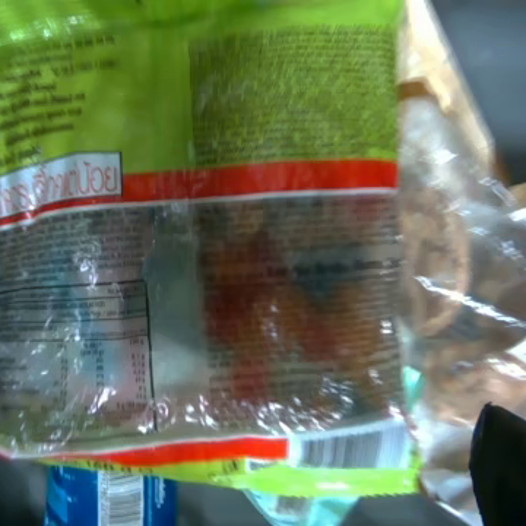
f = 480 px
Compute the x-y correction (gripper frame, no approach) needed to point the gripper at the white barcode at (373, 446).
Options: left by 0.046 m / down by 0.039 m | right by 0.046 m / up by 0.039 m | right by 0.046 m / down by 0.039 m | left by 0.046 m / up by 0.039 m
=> right by 0.046 m / down by 0.039 m
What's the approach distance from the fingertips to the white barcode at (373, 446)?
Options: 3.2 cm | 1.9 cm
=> 3.2 cm
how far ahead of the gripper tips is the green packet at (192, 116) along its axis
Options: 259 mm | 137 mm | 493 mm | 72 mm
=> 72 mm
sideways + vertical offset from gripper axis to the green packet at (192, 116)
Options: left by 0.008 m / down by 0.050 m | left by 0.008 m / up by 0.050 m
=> left by 0.008 m / up by 0.050 m
